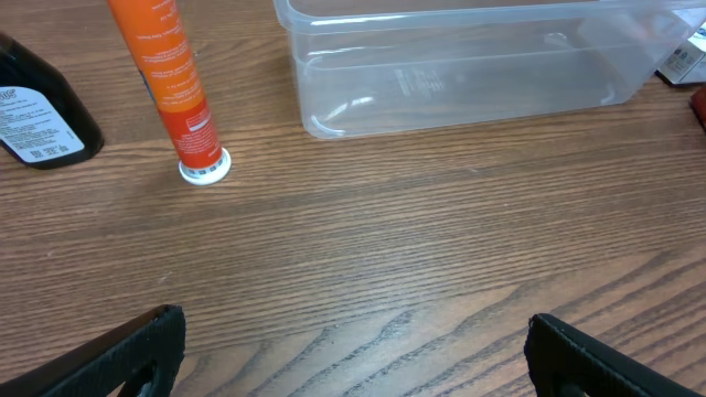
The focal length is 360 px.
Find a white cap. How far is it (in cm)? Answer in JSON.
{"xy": [202, 176], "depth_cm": 23.8}
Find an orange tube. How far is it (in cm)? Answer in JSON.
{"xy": [148, 18], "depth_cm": 15.5}
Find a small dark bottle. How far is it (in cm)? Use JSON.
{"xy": [50, 131], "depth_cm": 22.3}
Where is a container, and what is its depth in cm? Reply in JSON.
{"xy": [408, 64], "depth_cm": 22.3}
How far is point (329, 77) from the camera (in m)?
0.22
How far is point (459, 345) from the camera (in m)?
0.19
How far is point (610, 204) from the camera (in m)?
0.25
